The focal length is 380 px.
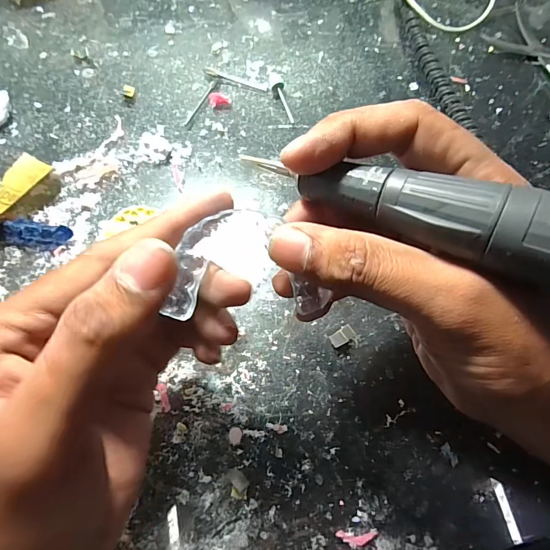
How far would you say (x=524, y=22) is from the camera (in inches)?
12.81

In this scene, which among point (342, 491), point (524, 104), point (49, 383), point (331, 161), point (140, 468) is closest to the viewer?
point (49, 383)

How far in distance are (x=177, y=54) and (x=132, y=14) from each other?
2.31 inches

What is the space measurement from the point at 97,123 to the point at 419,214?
25.8 centimetres

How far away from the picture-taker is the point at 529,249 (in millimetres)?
102

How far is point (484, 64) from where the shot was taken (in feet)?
1.016

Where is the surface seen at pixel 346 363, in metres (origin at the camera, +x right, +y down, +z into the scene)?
(0.043, 0.053, 0.217)

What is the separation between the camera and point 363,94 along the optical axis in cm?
30.0

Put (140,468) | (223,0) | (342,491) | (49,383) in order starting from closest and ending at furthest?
(49,383), (140,468), (342,491), (223,0)

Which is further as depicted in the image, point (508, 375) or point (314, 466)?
point (314, 466)

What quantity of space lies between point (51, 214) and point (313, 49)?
23.8cm

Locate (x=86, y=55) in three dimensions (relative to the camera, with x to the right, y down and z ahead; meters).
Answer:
(-0.145, -0.169, 0.313)

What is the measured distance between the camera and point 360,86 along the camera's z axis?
30.3 cm

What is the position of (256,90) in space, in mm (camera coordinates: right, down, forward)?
(-13, -141, 299)

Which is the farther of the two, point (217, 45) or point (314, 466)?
point (217, 45)

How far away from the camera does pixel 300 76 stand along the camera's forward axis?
0.306m

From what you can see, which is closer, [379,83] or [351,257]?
[351,257]

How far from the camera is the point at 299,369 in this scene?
215 mm

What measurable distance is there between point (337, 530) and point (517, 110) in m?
0.320

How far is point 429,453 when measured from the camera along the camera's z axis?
0.196 m

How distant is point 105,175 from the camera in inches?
10.53

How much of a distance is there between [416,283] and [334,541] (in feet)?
0.482

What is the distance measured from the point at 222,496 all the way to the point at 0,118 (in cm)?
29.0
